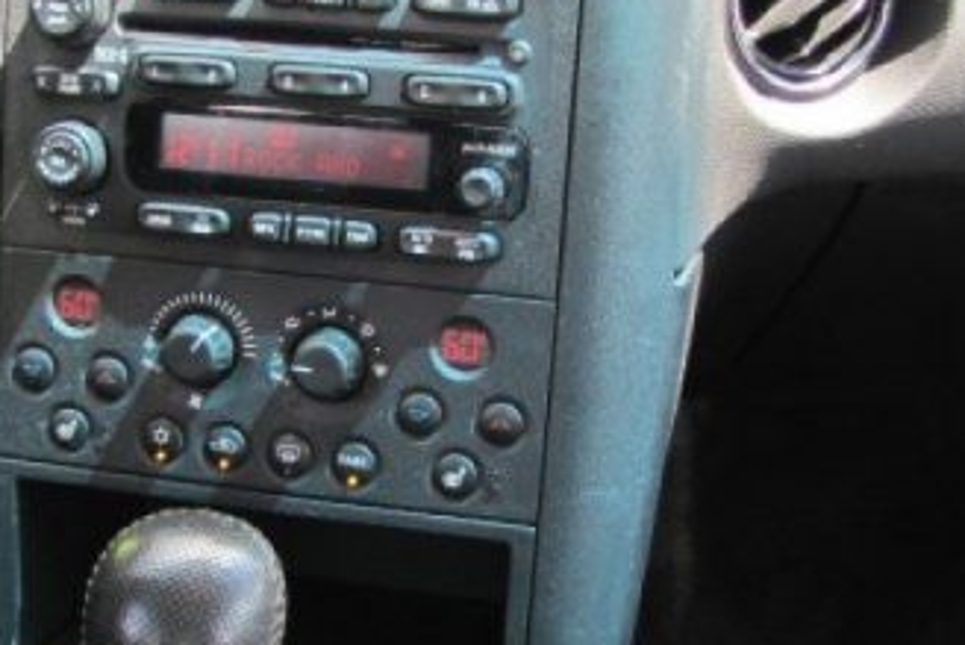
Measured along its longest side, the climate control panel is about 7 inches.
